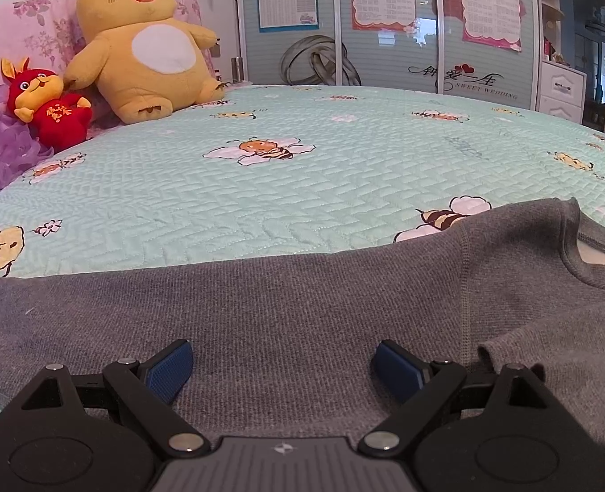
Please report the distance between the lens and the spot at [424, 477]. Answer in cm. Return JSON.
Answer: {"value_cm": 4.7}
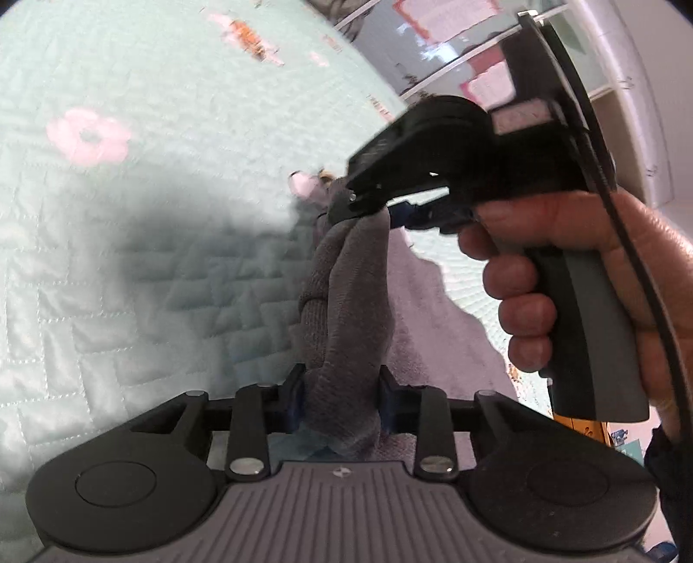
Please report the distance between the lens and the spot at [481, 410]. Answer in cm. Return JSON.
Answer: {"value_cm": 8.4}
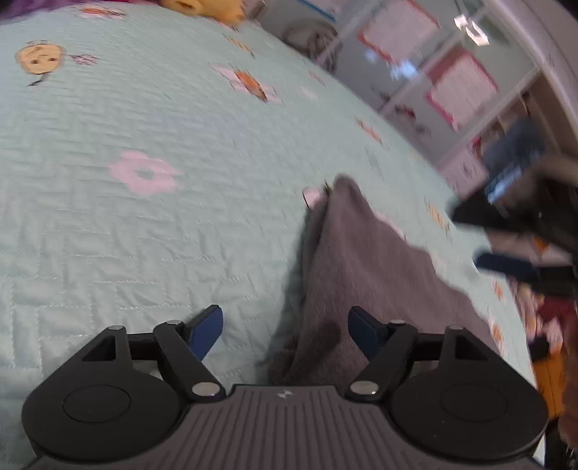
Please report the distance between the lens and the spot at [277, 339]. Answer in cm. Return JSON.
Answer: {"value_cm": 16.2}
